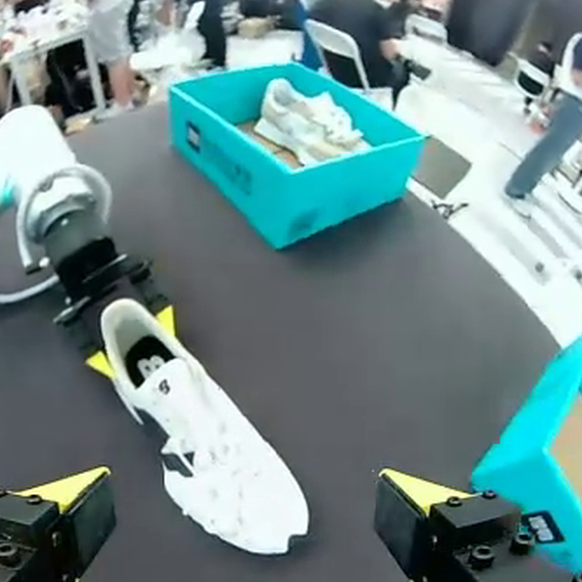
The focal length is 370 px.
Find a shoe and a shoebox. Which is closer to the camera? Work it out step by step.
Shoe: at (229, 481), depth ~ 30.7 cm
Shoebox: at (292, 201), depth ~ 45.4 cm
Depths: 30.7 < 45.4
Answer: shoe
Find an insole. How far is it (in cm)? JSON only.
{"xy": [147, 353], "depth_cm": 39.0}
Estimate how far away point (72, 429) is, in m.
0.394
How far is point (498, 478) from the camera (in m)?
0.322
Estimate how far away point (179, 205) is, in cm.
57.5
